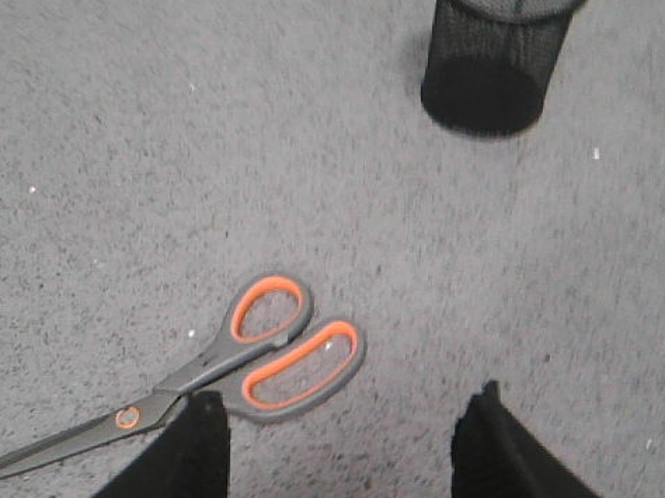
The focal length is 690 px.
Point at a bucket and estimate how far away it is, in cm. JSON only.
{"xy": [500, 24], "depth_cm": 37.0}
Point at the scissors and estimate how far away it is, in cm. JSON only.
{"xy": [226, 365], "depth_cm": 34.2}
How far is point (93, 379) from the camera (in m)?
0.347
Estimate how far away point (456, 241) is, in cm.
39.9
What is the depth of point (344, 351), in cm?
35.9
